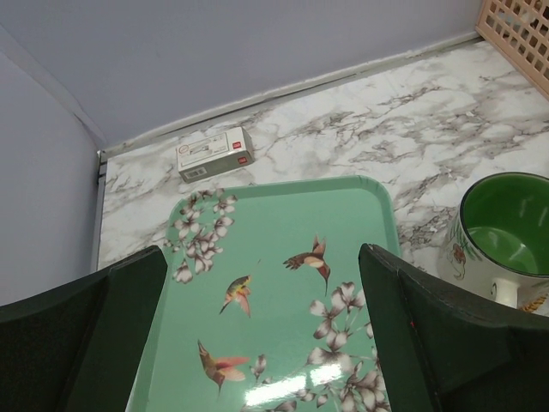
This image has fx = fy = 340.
gripper lateral delta to the small box @ (207,158) (m; count right as positive): -0.096
fingers to the green mug @ (513,238) forward along the gripper's axis (m): 0.127
fingertip-to-green mug @ (513,238) lateral offset (m; count right as positive): 0.267
the small box @ (207,158) forward distance from tips along the gripper's pointing direction (m): 0.305
